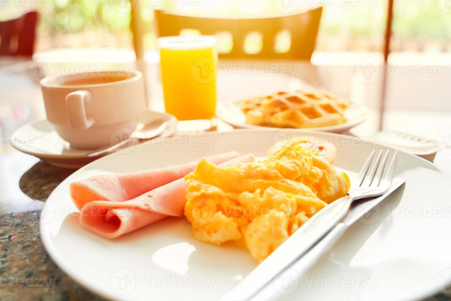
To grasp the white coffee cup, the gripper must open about 9.0 cm.
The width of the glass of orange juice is 6.3 cm.
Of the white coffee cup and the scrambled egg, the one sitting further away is the white coffee cup.
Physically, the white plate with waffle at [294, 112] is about 15.9 cm in length.
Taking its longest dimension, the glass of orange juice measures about 9.6 cm.
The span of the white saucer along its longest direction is 15.1 cm.
